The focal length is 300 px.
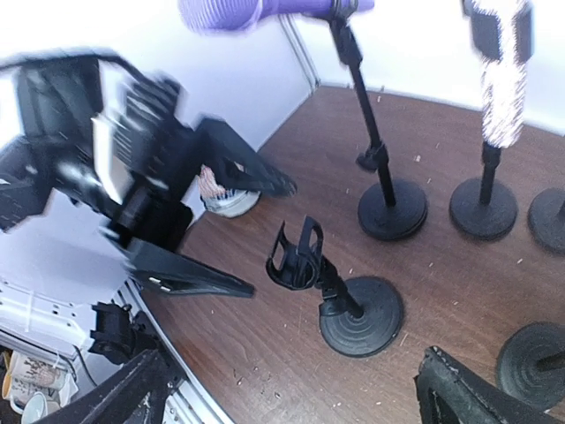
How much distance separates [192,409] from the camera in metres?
0.39

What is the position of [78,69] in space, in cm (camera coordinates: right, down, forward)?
(-13.9, -9.3, 15.0)

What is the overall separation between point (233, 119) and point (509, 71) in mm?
623

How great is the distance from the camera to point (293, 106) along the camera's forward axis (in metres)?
0.76

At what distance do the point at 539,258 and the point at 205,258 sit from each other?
0.57 m

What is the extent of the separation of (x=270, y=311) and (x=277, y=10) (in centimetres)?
40.5

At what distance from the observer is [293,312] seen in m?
0.43

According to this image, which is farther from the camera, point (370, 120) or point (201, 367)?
point (201, 367)

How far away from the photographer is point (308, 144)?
0.64 meters

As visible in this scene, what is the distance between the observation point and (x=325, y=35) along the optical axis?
0.66 metres

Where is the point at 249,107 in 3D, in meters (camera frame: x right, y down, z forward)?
(-0.094, -0.256, 0.716)

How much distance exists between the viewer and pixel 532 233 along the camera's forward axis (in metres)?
0.33

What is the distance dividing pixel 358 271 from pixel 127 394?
39.2cm

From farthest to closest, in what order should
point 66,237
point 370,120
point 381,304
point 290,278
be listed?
point 66,237, point 381,304, point 370,120, point 290,278

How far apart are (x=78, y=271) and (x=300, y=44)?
788 millimetres

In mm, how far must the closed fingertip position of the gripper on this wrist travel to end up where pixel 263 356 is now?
355

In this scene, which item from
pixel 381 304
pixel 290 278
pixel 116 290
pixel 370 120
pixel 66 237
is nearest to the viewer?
pixel 290 278

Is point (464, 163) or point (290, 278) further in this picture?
point (464, 163)

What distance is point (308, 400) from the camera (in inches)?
13.50

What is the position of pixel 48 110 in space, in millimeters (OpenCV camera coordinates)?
(-167, -70, 156)

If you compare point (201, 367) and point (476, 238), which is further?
point (201, 367)

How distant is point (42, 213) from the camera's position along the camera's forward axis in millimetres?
192

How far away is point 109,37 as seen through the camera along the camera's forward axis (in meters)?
0.42

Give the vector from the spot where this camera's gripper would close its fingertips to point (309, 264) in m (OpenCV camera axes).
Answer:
(0.014, -0.016, 0.119)

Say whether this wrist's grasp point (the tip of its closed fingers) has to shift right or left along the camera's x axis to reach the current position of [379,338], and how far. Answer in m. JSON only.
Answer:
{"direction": "right", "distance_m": 0.115}

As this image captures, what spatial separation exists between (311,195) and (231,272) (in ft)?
0.66

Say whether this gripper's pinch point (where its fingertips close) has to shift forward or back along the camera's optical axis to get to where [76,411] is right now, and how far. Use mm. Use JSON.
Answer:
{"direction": "back", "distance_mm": 42}
